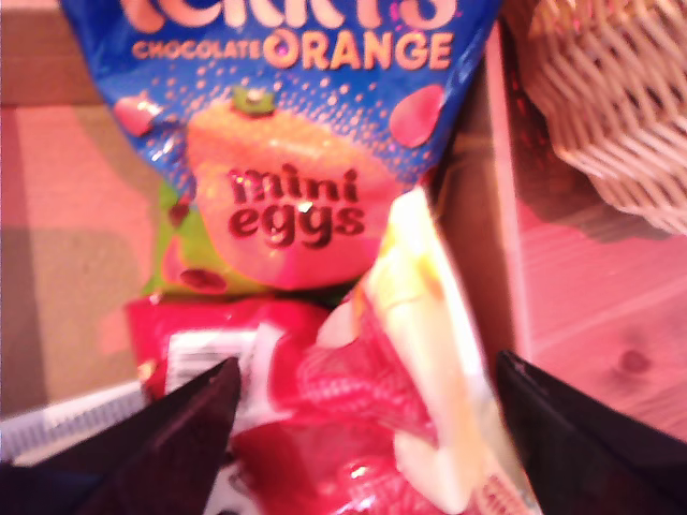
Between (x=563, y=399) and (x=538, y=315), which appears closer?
(x=563, y=399)

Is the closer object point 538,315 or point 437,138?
point 437,138

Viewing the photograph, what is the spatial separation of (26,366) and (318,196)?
120mm

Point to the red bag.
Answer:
(354, 428)

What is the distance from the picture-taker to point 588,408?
0.097 meters

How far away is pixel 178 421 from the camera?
0.097 m

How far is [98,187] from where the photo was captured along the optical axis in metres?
0.172

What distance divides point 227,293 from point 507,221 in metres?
0.086

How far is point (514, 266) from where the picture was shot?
0.138 m

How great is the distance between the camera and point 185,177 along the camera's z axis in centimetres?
13.9

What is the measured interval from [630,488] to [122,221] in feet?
0.546

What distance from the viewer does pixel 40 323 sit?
0.557 ft

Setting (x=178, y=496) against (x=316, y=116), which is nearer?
(x=178, y=496)

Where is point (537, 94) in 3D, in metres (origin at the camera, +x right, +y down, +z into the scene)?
(0.071, -0.064, 0.186)

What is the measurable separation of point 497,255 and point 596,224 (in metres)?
0.091

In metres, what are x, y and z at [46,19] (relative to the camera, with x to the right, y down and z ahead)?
(-0.078, -0.063, 0.124)

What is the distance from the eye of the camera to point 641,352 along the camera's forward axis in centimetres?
21.3

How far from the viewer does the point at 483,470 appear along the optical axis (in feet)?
0.371
